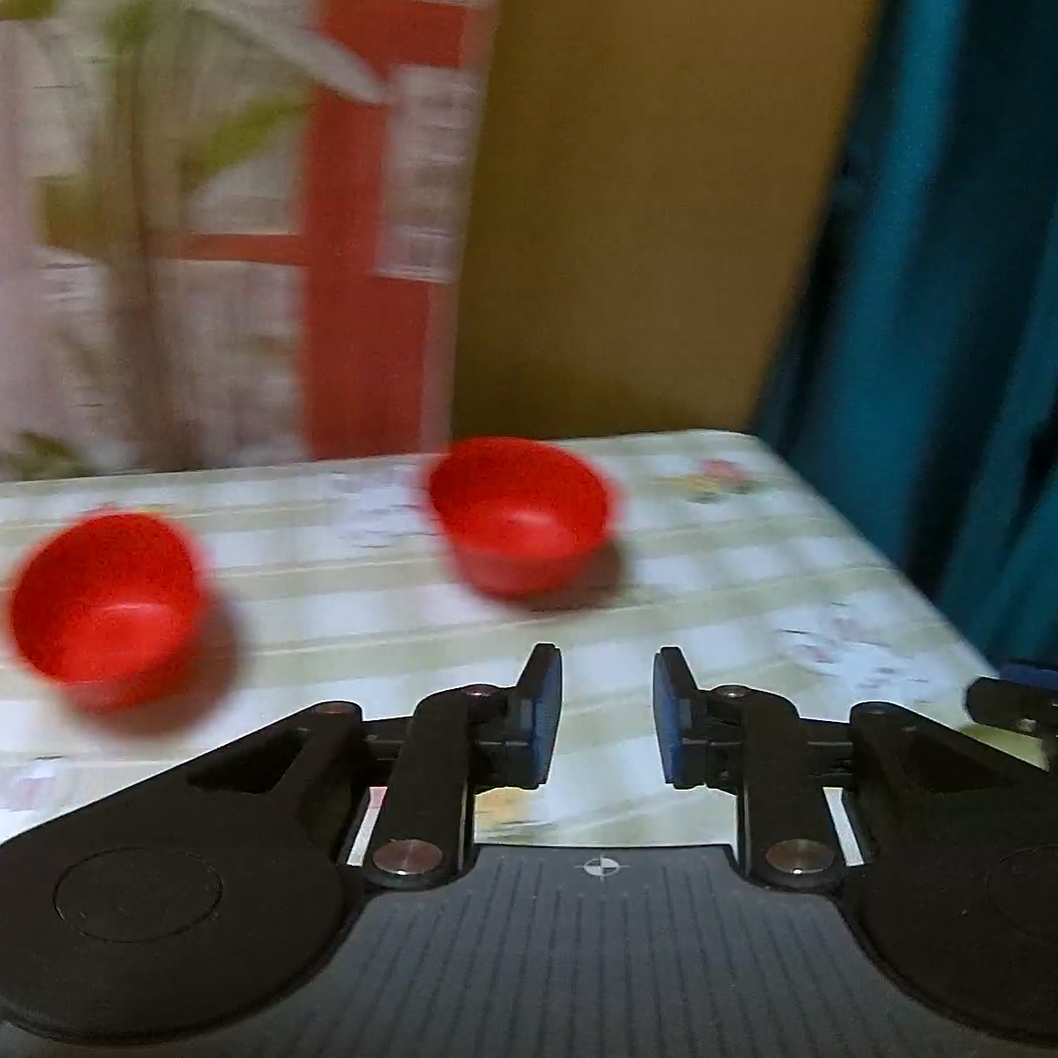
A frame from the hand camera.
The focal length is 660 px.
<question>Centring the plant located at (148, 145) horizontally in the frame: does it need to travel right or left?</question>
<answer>right</answer>
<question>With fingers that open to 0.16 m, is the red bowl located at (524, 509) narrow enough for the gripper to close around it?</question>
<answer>yes</answer>
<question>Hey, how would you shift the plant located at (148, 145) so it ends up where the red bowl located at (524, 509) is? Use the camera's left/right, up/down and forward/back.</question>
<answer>right by 0.234 m; down by 0.230 m; forward by 0.140 m</answer>
